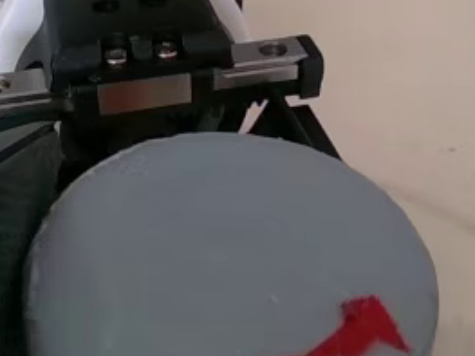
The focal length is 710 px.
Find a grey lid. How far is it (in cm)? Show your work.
Location: (226, 288)
Edge pixels: (26, 327), (436, 327)
Size in the image = 436 - 26 = 410 px
Physical size ~ 4.3 cm
Depth = focal length * physical size / size in the image = 710 * 4.3 / 410 = 7.4 cm
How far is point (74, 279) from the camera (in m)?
0.077
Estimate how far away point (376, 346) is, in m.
0.071
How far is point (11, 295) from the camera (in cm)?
7.9
